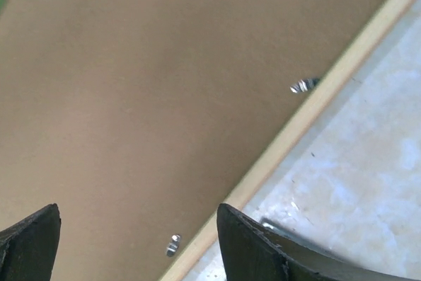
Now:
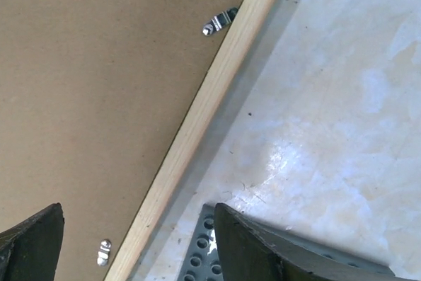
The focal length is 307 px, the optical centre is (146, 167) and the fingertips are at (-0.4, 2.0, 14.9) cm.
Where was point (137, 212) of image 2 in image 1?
[210, 215]
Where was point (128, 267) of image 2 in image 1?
[192, 261]
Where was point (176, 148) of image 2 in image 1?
[252, 171]
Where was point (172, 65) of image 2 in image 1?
[263, 109]
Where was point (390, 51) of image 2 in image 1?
out of view
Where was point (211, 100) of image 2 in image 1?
[287, 140]
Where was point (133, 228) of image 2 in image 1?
[206, 227]
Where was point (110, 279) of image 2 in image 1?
[174, 268]
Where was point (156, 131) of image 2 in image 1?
[240, 155]
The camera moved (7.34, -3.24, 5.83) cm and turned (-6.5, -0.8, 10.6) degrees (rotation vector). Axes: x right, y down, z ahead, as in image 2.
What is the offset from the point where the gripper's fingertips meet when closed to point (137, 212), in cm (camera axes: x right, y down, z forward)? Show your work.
In image 1: (210, 215)
Lens distortion: small
Without the rotation = (210, 215) rotated by (6.5, 0.8, -10.6) degrees = (218, 167)
Parallax in x = 218 − 137 = 81 px
Pixels from centre = 218 − 146 = 72 px
Depth = (focal length × move right − pixels from centre × move ahead) / parallax = (307 × 7.34 − 72 × 5.83) / 81 = (2253.38 − 419.76) / 81 = 1833.62 / 81 = 22.6 cm
Right of the camera = (x − centre x) × depth / focal length = (137 − 146) × 22.6 / 307 = -0.7 cm
Down from the camera = (y − centre y) × depth / focal length = (212 − 167) × 22.6 / 307 = 3.3 cm
From the fingertips = (right, down, depth) − fingertips = (-0.7, 3.3, 22.6) − (-0.4, 2.0, 14.9) = (-0.3, 1.3, 7.7) cm
Between the fingers? no
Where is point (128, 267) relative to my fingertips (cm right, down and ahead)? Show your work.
In image 1: (192, 261)
Lens distortion: small
Without the rotation = (192, 261) rotated by (6.5, 0.8, -10.6) degrees = (208, 214)
Parallax in x = 208 − 128 = 80 px
Pixels from centre = 208 − 146 = 62 px
Depth = (focal length × move right − pixels from centre × move ahead) / parallax = (307 × 7.34 − 62 × 5.83) / 80 = (2253.38 − 361.46) / 80 = 1891.92 / 80 = 23.6 cm
Right of the camera = (x − centre x) × depth / focal length = (128 − 146) × 23.6 / 307 = -1.4 cm
Down from the camera = (y − centre y) × depth / focal length = (267 − 167) × 23.6 / 307 = 7.7 cm
From the fingertips = (right, down, depth) − fingertips = (-1.4, 7.7, 23.6) − (-0.4, 2.0, 14.9) = (-1.0, 5.7, 8.7) cm
Between the fingers? no
